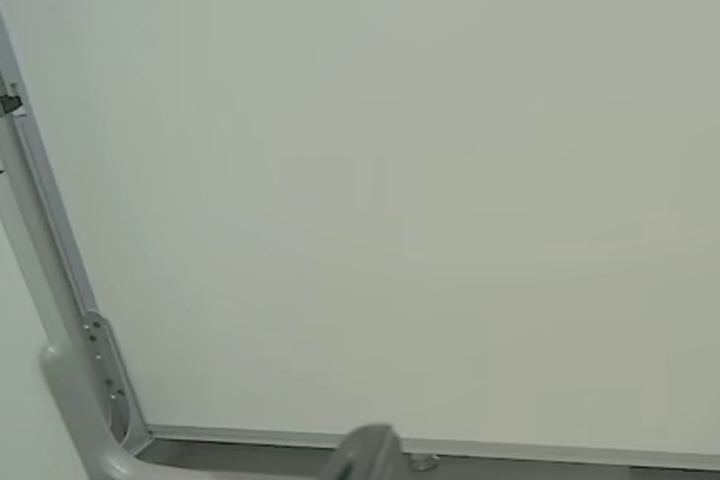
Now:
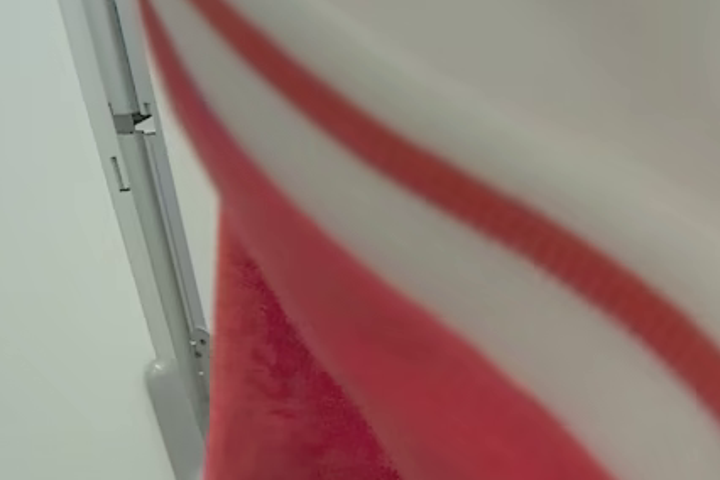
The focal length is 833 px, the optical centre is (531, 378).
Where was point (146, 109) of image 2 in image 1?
[13, 90]
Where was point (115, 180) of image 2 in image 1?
out of view
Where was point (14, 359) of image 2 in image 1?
out of view
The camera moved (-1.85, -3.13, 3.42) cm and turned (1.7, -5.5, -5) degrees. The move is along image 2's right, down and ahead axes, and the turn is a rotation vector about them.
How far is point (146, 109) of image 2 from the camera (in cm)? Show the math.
Match in image 1: (13, 90)
Lens distortion: too large to triangulate
Depth: about 89.6 cm
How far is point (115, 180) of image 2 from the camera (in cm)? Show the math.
Match in image 1: out of view, so can't triangulate
Depth: about 83.3 cm
